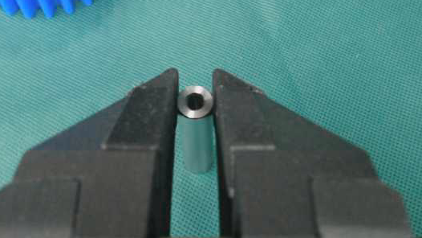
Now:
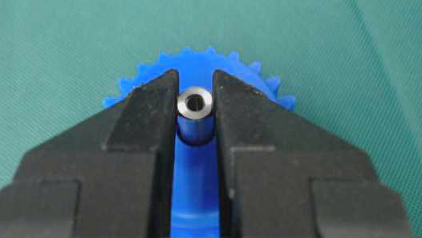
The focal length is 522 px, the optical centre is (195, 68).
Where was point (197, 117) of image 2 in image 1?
moved
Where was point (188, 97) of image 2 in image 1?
moved
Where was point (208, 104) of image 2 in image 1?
moved
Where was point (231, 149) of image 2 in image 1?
on the gripper
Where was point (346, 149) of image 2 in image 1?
on the gripper
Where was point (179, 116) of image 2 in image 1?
moved
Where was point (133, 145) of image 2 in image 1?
on the gripper
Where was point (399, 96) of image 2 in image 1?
out of view
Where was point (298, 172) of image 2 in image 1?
on the gripper
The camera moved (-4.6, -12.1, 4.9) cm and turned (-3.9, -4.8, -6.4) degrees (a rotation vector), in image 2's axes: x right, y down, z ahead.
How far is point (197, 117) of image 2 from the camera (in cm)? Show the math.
Same point in image 1: it moved, so can't triangulate
Depth ≈ 14.3 cm
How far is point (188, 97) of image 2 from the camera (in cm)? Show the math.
Same point in image 1: it moved, so can't triangulate
Depth ≈ 14.7 cm
